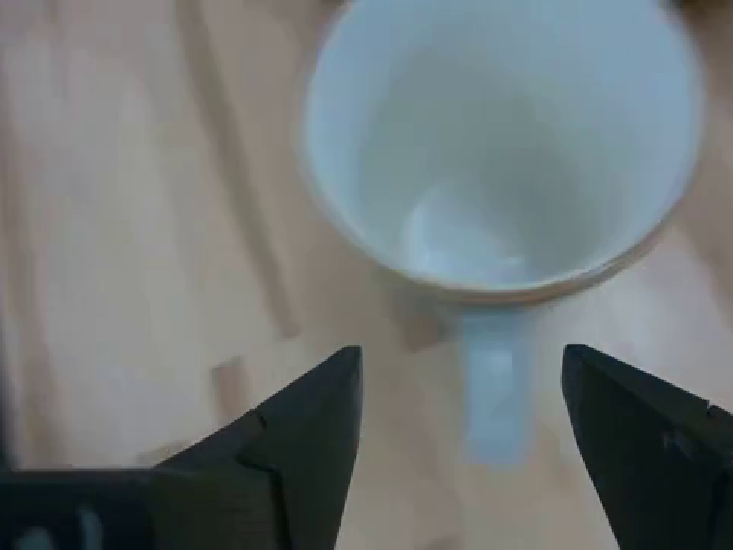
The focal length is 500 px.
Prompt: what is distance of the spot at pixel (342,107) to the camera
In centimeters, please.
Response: roughly 12.3 centimeters

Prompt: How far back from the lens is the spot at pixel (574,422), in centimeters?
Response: roughly 9.5 centimeters

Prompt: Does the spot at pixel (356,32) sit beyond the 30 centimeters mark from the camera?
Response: nope

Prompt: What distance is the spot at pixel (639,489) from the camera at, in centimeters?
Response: roughly 7.2 centimeters

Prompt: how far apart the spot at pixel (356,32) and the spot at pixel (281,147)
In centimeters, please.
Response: roughly 13.8 centimeters

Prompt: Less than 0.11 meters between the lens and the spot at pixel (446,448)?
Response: nope

